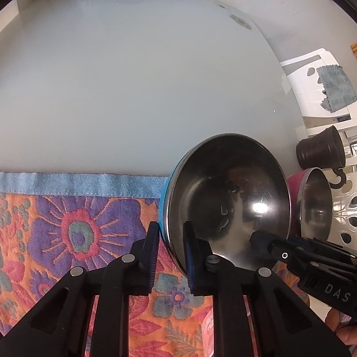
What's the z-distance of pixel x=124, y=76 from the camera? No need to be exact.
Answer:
Roughly 17 cm from the viewpoint.
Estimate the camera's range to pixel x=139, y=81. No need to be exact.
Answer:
About 17 cm.
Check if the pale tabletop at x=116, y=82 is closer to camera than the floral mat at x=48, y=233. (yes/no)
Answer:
no
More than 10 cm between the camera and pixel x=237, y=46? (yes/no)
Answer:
yes
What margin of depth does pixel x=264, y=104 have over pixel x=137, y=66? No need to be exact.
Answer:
7 cm, approximately.
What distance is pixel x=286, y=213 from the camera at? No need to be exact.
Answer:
Its depth is about 13 cm.
